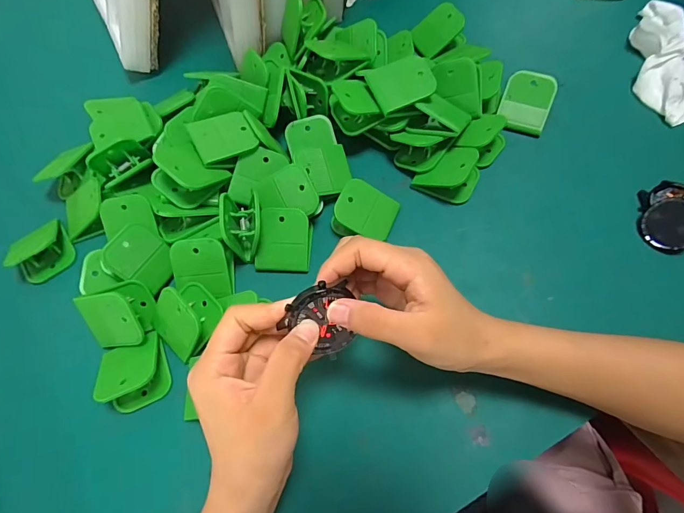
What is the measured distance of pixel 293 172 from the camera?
1.139ft

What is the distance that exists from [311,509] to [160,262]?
0.233 metres

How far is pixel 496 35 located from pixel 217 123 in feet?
1.143

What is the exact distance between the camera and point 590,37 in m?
0.426

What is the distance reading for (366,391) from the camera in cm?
29.0

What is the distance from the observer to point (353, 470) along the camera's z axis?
0.270 meters

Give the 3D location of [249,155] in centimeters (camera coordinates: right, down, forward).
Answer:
(-8.4, -9.2, 36.1)

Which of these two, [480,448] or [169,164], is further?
[169,164]

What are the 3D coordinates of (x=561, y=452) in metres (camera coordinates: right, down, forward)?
(0.244, 0.218, 0.416)

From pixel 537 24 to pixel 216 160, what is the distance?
1.326 ft

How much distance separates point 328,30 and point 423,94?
0.158 metres

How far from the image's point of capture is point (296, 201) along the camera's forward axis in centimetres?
34.6

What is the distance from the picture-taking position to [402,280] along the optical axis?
0.229m

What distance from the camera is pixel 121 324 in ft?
1.029

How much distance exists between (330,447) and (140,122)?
353 mm

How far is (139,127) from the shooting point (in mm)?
395

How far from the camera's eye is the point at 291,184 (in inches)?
13.65

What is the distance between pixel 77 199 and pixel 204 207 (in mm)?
136

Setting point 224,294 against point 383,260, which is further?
point 224,294

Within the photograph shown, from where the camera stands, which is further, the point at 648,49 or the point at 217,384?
the point at 648,49

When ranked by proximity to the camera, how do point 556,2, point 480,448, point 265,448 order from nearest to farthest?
point 265,448
point 480,448
point 556,2

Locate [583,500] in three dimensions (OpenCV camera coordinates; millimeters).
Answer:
(249, 252, 382)

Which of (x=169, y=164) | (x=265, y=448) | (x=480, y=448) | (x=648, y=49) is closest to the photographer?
(x=265, y=448)
